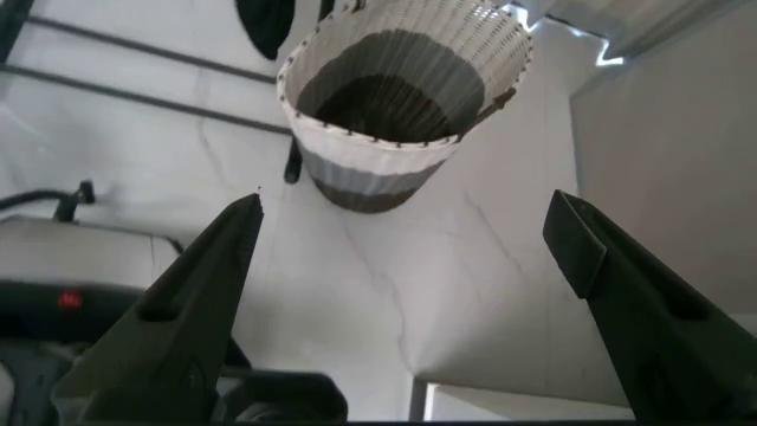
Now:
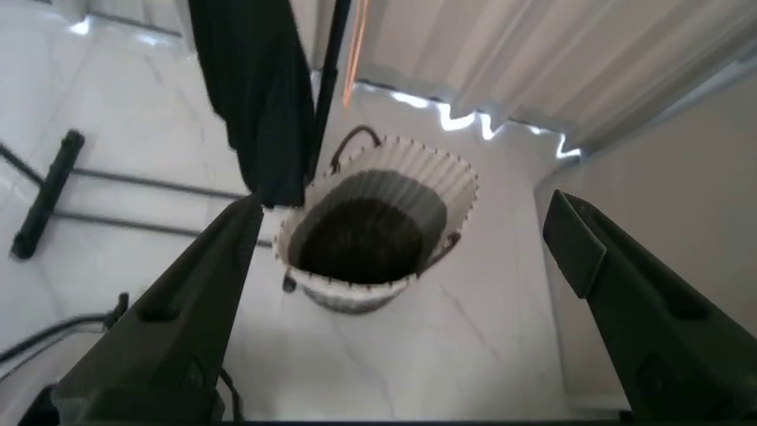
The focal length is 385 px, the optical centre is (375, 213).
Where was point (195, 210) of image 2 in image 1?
[182, 81]
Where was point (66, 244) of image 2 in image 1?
[22, 105]
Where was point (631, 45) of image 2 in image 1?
out of view
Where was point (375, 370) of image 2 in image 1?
[387, 275]
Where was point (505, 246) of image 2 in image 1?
[535, 155]
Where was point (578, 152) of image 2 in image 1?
[621, 59]
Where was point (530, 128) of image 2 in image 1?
[570, 29]
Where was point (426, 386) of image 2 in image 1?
[442, 296]
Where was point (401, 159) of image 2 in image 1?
[436, 14]
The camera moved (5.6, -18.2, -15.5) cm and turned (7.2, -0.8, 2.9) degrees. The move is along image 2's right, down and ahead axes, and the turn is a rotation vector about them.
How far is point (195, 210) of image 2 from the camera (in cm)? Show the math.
In image 1: (182, 81)
Lens distortion: small
Corrected for the turn = (182, 81) rotated by (-7.2, 0.8, -2.9) degrees = (190, 143)
Parallax in y = 143 - 210 = -67 px
Pixels from centre = 143 - 213 = -70 px
Depth = (focal length * move down - pixels from centre * move ahead) / parallax = (385 * (-18.2) - (-70) * (-15.5)) / (-67) = (-7007 - 1085) / (-67) = -8092 / (-67) = 120.8 cm
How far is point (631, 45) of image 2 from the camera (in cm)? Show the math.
In image 1: out of view, so can't triangulate
Estimated depth ~ 123.4 cm
